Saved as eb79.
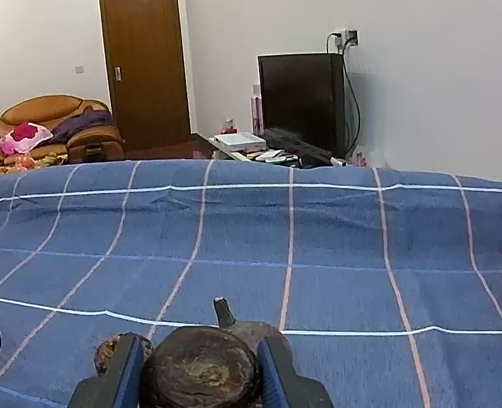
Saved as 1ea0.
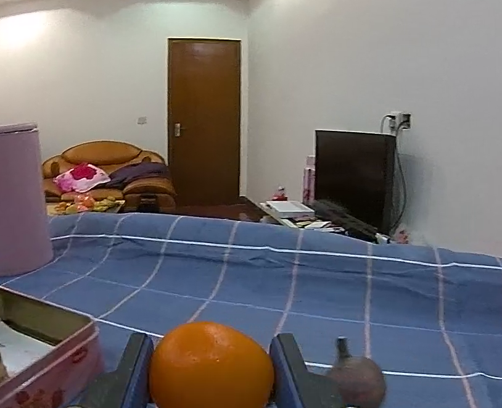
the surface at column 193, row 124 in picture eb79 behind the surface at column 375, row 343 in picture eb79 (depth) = 436.0 cm
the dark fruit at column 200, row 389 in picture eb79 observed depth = 9.9 cm
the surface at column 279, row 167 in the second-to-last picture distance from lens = 40.6 cm
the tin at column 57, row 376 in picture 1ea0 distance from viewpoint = 21.7 cm
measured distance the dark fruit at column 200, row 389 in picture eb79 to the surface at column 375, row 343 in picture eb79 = 17.1 cm
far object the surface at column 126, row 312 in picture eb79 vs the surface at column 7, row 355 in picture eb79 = the surface at column 126, row 312 in picture eb79
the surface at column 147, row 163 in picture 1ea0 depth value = 378.1 cm
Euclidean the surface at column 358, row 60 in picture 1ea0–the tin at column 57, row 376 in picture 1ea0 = 220.3 cm
